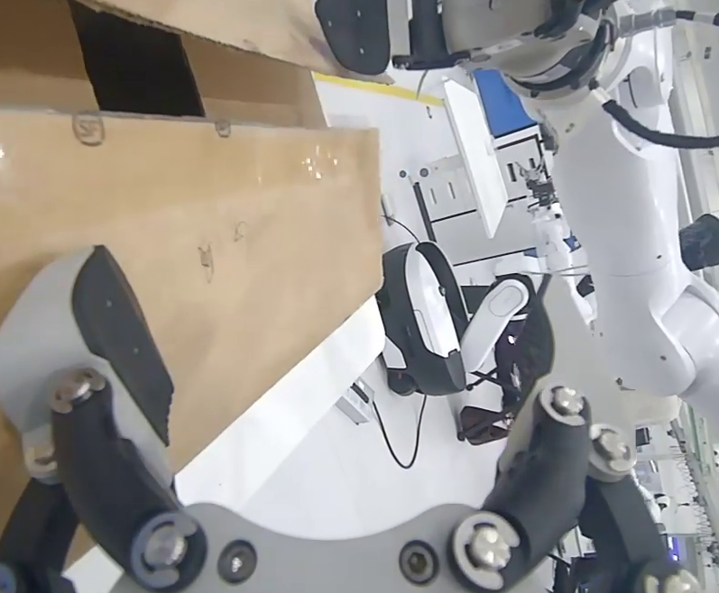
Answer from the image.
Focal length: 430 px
The depth of the surface at 628,24 is 0.2 meters.
The depth of the surface at 718,190 is 5.1 meters.
From the surface at 430,360 to the surface at 717,507 it is 5.3 meters.
A straight line from the surface at 41,488 to the surface at 718,190 would be 6.7 meters long.
The segment joining the surface at 628,24 and the surface at 412,469 has a length of 2.2 meters.
The camera depth at the surface at 717,507 is 5.0 meters.
Of the surface at 430,360 and the surface at 432,9, the one with the larger depth is the surface at 430,360.
The camera depth at the surface at 412,469 is 2.1 meters.
